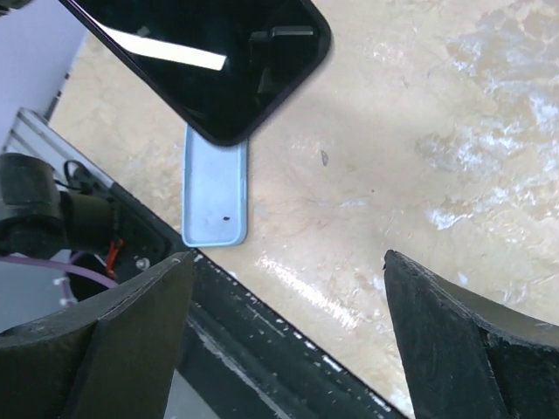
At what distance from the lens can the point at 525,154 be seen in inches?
10.23

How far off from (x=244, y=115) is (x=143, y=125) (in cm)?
33.5

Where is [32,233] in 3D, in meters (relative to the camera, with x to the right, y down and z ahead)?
(-0.220, 0.021, 0.340)

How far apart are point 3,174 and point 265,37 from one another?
0.300 metres

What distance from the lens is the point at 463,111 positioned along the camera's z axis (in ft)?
0.934

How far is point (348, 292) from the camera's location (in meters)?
0.308

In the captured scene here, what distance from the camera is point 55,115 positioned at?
566 millimetres

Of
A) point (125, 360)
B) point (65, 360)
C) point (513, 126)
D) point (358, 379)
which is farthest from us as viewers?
point (358, 379)

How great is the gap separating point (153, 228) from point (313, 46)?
0.317 meters

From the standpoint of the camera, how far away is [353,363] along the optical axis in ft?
0.977

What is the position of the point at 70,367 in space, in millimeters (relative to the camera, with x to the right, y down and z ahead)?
(-38, 29, 69)

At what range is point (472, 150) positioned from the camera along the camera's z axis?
277 millimetres

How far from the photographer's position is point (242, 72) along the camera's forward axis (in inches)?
6.47

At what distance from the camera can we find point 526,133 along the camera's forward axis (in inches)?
10.31

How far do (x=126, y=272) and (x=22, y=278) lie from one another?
0.720 feet

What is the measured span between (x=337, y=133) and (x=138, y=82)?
28.6 cm

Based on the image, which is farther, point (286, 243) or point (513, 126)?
point (286, 243)

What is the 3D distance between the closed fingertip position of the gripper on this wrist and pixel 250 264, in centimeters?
21.5

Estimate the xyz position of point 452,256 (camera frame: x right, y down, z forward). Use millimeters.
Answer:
(127, 34, 274)

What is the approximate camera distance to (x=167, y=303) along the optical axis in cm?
12.0

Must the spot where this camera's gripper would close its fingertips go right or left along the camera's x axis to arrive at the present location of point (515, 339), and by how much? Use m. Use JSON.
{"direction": "right", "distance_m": 0.040}

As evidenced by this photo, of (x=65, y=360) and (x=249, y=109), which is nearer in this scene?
(x=65, y=360)

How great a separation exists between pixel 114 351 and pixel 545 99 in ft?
0.993

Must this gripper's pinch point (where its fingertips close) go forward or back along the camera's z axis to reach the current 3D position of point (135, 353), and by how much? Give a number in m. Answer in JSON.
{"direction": "back", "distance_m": 0.051}

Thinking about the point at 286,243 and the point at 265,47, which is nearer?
the point at 265,47

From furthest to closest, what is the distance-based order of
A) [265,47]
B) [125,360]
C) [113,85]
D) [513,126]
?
[113,85] > [513,126] > [265,47] > [125,360]

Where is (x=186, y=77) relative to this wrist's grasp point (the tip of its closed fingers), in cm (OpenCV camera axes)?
(-4.2, -8.5, 1.6)
